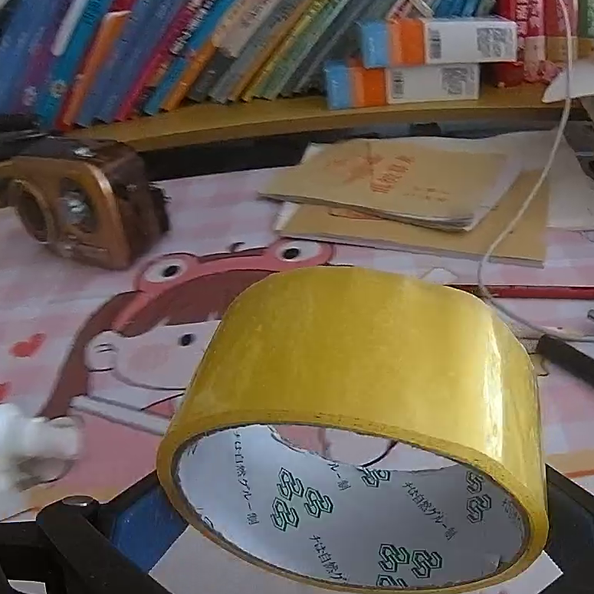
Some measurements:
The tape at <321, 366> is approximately seven centimetres in width.
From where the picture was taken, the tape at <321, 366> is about ten centimetres away.
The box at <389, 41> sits forty-seven centimetres from the camera.
